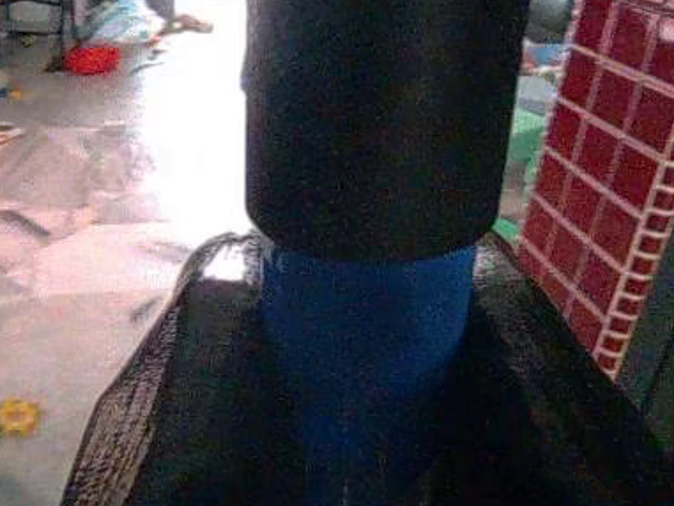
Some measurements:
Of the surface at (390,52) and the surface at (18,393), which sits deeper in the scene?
surface at (18,393)
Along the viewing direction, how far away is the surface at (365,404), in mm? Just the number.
70
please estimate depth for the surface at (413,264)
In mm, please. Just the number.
63
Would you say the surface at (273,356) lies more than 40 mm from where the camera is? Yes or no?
Yes
